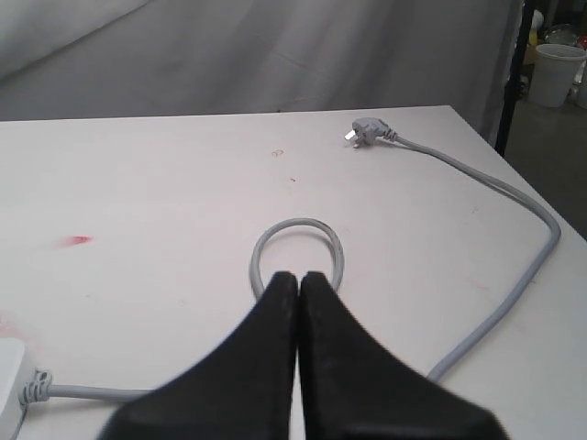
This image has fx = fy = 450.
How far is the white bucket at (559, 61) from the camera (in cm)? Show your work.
Real span ≈ 36.4 cm
Edges: (552, 106), (562, 45)
Apparent span = √((562 - 552)² + (106 - 45)²) = 62 px
Depth = focal length × real span / apparent span = 450 × 36.4 / 62 = 264.2 cm
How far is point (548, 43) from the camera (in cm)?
293.4
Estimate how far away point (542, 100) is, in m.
2.797
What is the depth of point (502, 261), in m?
0.410
